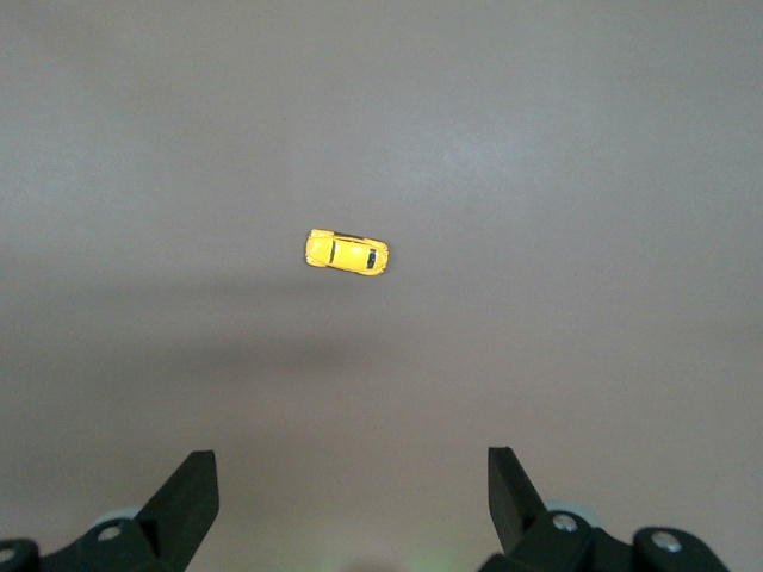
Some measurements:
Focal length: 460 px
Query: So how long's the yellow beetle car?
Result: 102 mm
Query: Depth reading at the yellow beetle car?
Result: 574 mm
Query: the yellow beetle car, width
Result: 45 mm
